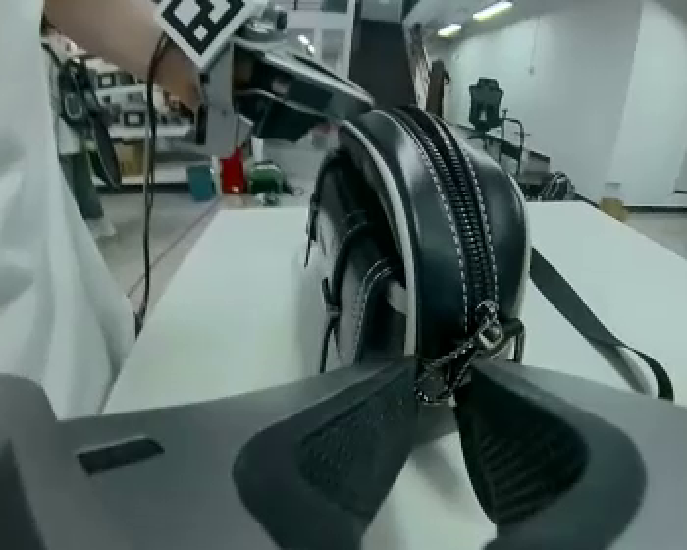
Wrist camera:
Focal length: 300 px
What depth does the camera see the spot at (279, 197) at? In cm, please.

It's about 266.3 cm away.

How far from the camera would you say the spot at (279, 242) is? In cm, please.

Maybe 44.5 cm.

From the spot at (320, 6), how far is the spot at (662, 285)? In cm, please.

Around 857.1 cm, point to point.

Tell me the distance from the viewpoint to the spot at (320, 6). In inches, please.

Around 225.2 in.

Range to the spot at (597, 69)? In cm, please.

Looks like 181.4 cm.

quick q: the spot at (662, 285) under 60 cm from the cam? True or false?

True.

